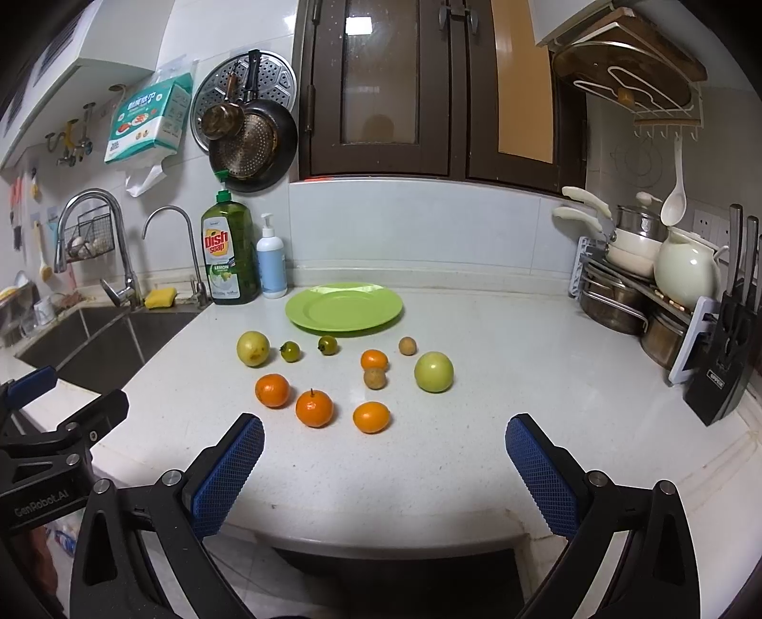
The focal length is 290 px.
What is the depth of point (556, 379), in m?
0.373
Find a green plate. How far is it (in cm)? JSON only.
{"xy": [342, 306], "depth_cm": 57.3}
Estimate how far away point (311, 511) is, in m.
0.209
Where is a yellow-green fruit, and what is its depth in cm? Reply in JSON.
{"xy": [252, 346], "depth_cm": 37.3}
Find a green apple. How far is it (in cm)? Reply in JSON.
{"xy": [435, 373], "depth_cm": 33.9}
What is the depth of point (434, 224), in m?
0.628
